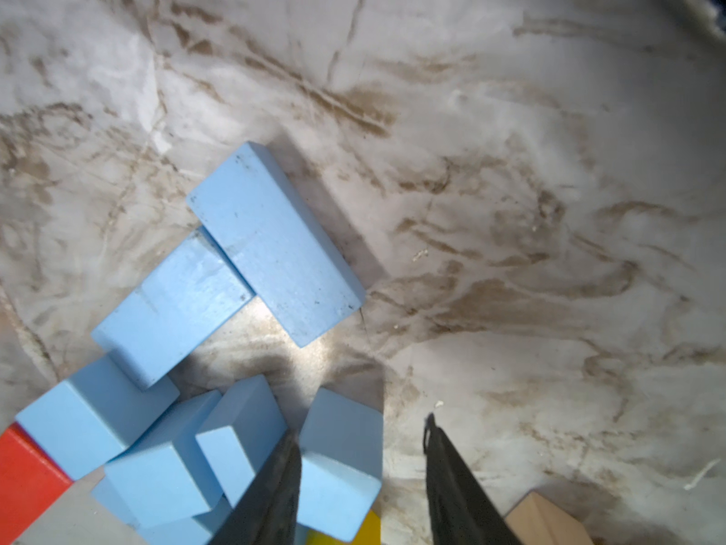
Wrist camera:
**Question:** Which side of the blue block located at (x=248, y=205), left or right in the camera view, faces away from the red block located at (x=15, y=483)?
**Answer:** Right.

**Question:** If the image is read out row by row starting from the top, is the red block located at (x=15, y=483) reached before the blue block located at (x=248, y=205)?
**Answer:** No.

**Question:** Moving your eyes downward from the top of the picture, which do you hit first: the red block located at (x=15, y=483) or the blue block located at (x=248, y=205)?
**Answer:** The blue block.

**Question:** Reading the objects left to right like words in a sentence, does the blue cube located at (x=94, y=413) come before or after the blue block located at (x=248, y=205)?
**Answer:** Before.

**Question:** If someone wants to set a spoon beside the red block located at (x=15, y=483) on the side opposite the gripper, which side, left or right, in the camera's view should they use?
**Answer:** Left.

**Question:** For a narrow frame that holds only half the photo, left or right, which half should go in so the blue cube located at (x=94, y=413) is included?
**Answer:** Left.

